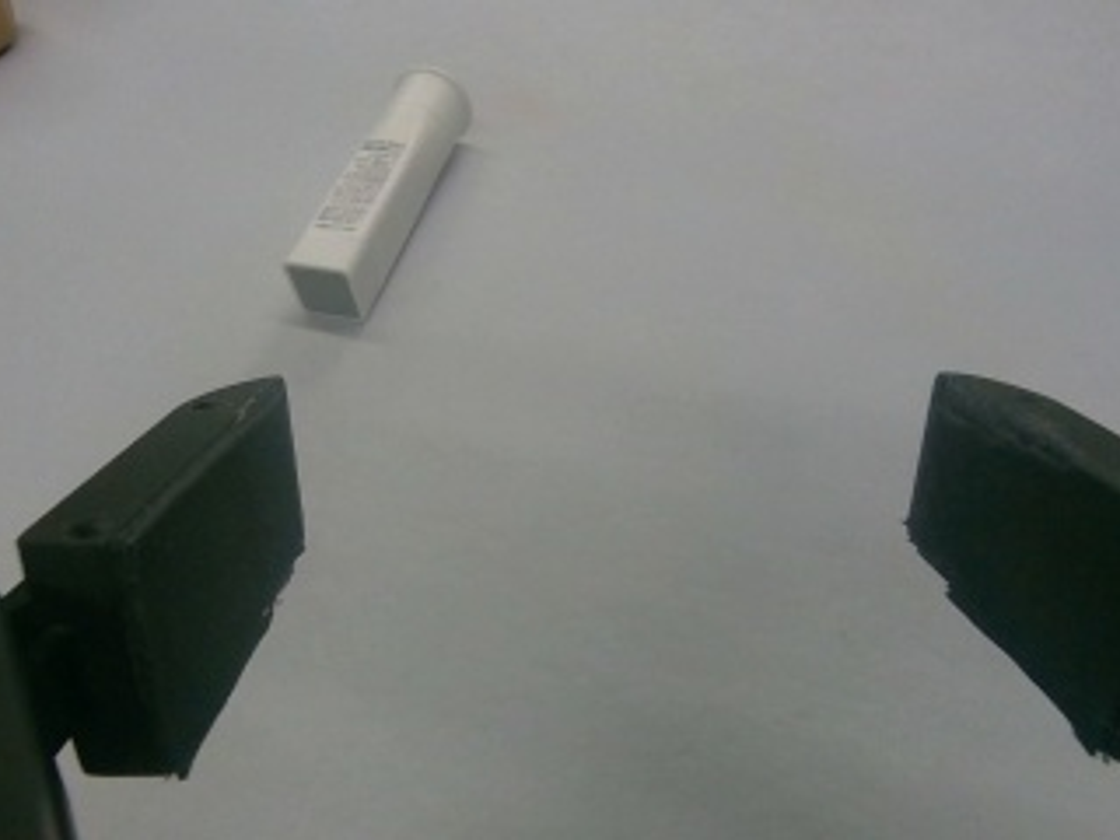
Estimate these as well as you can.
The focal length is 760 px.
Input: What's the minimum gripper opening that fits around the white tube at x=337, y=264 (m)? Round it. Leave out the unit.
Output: 0.02
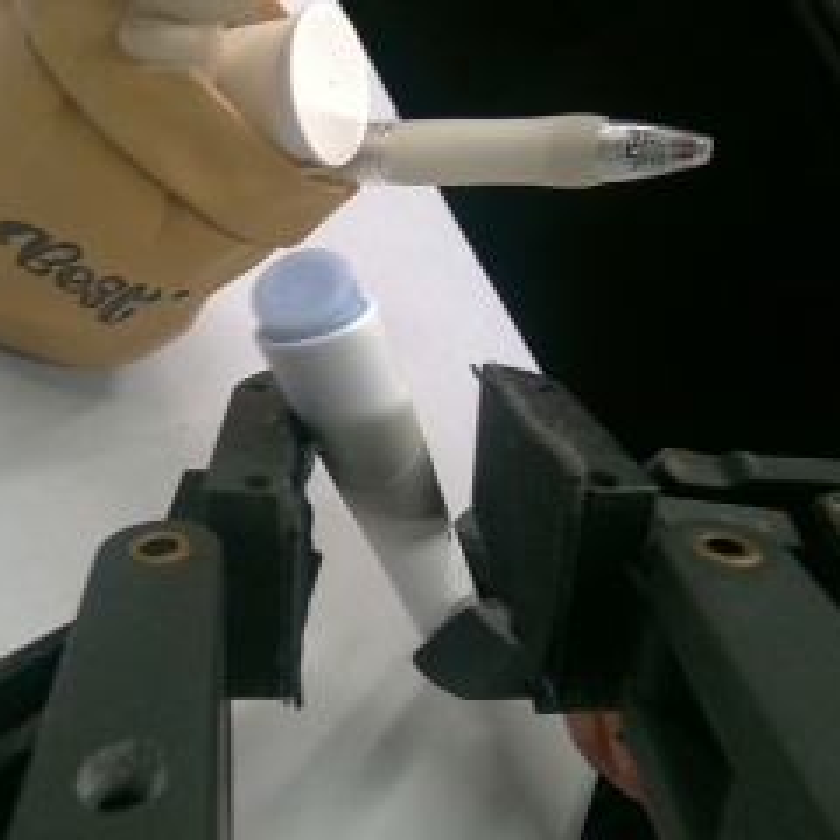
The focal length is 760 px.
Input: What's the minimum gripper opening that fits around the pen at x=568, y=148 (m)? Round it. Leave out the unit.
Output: 0.01
